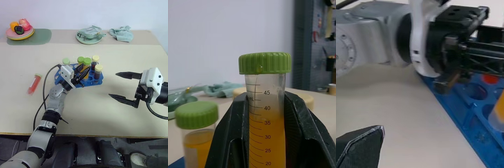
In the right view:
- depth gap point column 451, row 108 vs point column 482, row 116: 4.4cm
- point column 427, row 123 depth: 30.8cm
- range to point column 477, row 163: 27.9cm
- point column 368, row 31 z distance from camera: 26.1cm
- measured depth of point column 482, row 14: 27.8cm
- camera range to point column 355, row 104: 30.8cm
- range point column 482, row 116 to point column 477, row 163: 5.1cm
